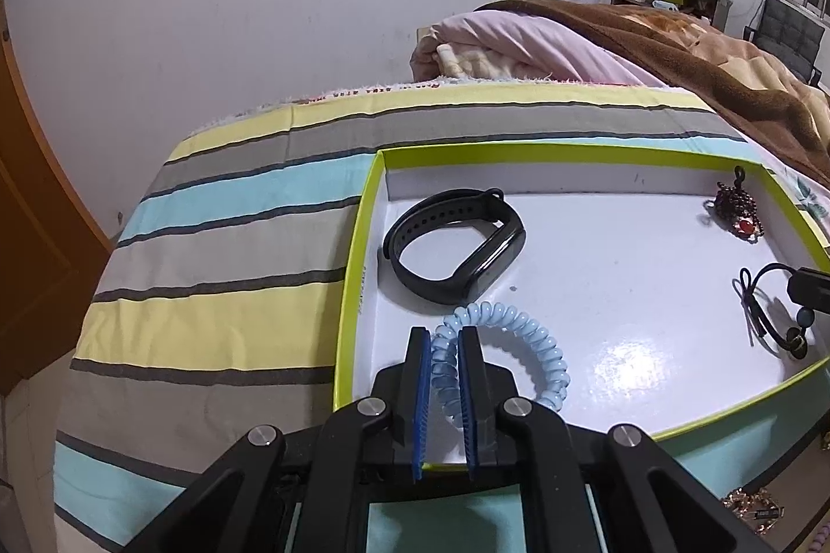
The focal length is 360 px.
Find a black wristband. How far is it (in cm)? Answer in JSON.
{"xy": [464, 204], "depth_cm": 17.8}
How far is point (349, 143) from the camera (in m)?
0.25
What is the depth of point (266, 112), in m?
0.29
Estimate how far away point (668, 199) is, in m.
0.20
